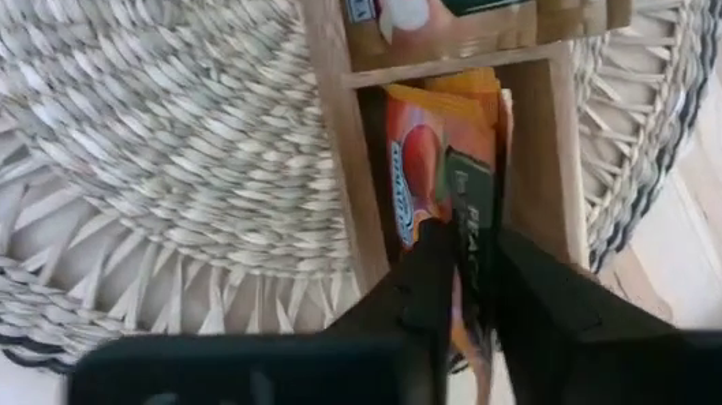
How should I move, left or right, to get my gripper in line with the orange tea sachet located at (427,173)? left
